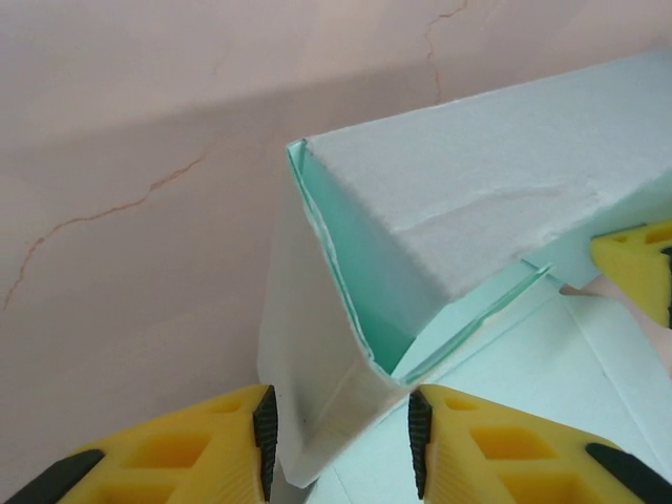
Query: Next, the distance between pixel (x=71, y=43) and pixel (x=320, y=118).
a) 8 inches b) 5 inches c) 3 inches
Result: b
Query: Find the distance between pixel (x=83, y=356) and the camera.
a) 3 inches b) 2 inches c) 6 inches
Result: c
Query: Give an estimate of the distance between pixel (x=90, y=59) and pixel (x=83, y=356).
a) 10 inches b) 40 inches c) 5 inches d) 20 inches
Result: c
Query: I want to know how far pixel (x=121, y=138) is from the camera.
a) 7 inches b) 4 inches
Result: a
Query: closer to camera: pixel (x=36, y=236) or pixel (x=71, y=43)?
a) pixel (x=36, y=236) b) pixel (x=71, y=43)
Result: a
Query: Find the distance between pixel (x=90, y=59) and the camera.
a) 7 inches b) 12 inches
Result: a
